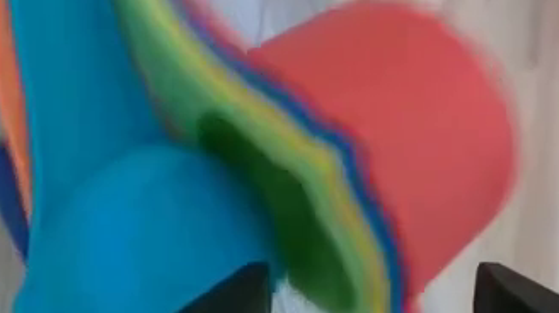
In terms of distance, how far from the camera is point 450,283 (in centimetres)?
22.8

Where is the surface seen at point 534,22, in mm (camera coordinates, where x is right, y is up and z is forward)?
(120, 63, 253)

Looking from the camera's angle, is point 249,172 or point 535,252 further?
point 535,252

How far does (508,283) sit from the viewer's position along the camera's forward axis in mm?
89

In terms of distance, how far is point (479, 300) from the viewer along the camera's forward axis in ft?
0.321

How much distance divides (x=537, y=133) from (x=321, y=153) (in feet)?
0.576

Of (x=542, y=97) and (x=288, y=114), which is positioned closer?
(x=288, y=114)

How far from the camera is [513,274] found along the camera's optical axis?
94 mm

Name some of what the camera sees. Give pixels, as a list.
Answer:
- light blue cup (137, 252)
- red cup (425, 106)

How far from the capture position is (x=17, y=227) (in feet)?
0.568

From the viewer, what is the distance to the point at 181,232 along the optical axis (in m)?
0.124

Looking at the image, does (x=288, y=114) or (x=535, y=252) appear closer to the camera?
(x=288, y=114)

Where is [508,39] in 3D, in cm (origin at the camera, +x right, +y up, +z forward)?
(10.5, 5.3, 24.8)

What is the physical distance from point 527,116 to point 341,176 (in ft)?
0.561

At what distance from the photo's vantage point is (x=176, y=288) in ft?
0.397

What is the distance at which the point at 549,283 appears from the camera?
244 millimetres
